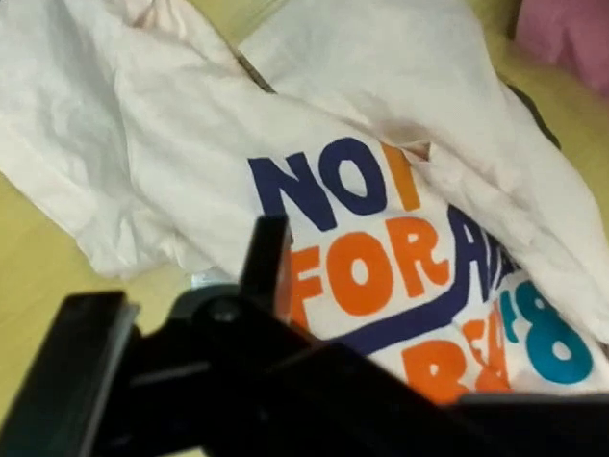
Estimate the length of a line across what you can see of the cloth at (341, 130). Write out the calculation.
Physical size ≈ 32.4 cm
Edges: (0, 1), (601, 229)
Size in pixels = √((601 − 0)² + (229 − 1)²) = 643 px
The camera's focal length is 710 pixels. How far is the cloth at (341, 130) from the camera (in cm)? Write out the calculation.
Distance from the camera = focal length × physical size ÷ size in pixels = 710 × 32.4 ÷ 643 = 35.8 cm
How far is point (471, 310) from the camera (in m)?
0.323
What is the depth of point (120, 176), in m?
0.373
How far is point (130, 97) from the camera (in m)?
0.344
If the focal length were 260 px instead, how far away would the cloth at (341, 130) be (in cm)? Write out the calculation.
Distance from the camera = focal length × physical size ÷ size in pixels = 260 × 32.4 ÷ 643 = 13.1 cm
